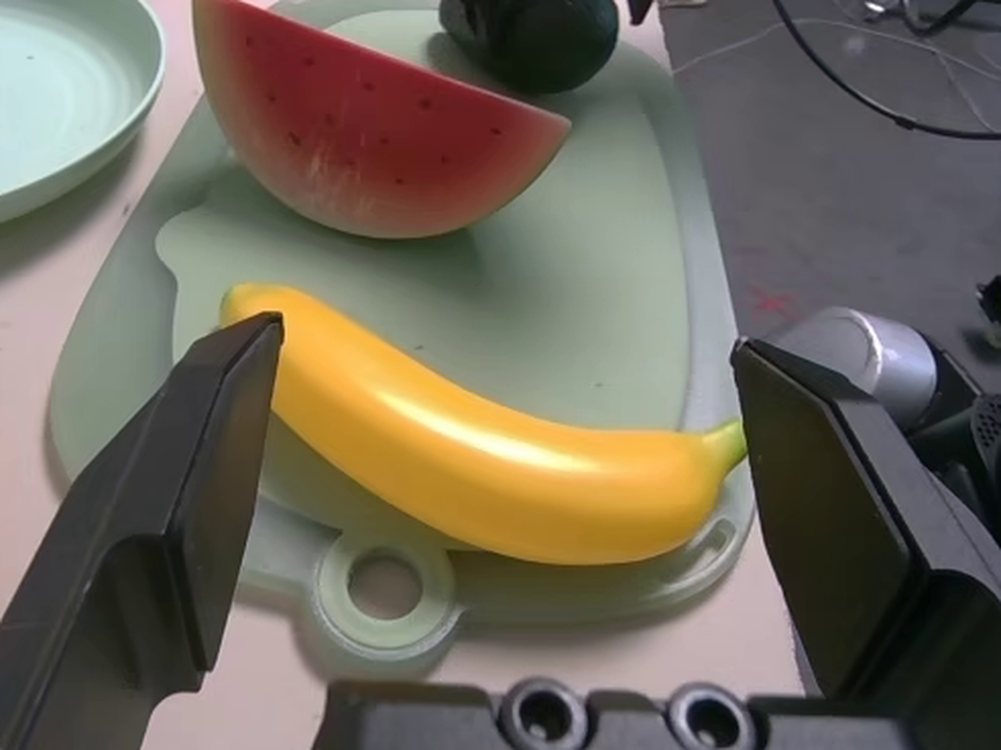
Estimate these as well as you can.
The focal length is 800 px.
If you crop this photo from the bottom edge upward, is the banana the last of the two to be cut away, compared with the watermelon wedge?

no

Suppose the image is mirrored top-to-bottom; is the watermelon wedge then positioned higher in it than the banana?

no

